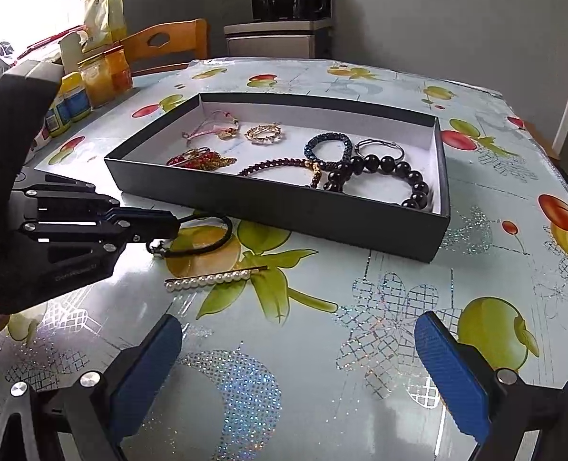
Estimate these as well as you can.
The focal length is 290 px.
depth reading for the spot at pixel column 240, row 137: 12.5 in
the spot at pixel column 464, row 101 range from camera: 16.6 in
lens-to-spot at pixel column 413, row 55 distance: 43.8 in
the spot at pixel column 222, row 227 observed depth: 8.5 in
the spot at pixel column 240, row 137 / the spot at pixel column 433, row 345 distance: 11.3 in
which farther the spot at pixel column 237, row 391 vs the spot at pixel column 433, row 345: the spot at pixel column 237, row 391
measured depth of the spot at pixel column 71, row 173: 12.5 in
